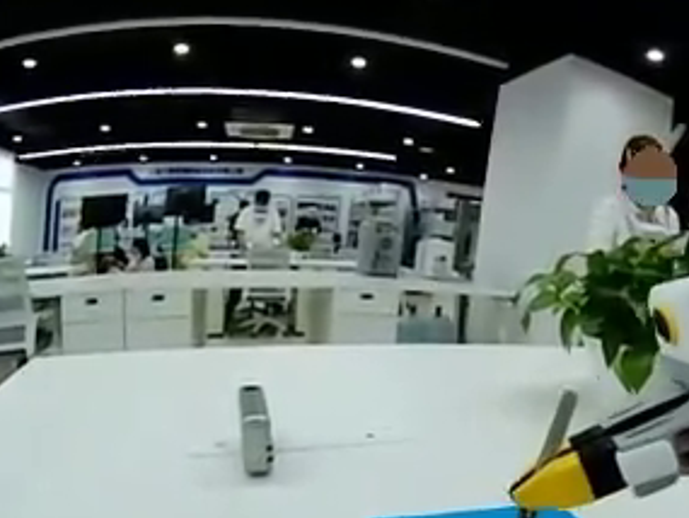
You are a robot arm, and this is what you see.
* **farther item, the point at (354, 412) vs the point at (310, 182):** The point at (310, 182)
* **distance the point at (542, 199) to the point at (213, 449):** 297 cm
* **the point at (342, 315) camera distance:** 288 cm
